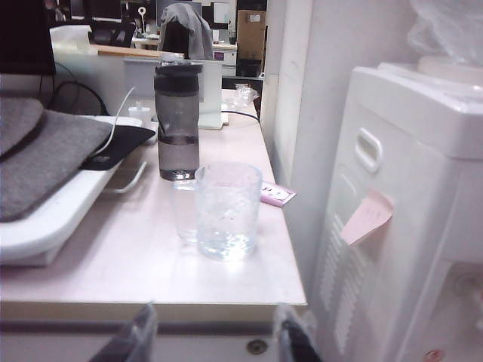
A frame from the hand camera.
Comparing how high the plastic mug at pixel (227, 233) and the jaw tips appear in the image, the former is higher.
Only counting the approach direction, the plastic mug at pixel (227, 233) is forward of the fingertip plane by 234 mm.
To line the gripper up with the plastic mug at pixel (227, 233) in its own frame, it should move 15 mm to the left and 150 mm down.
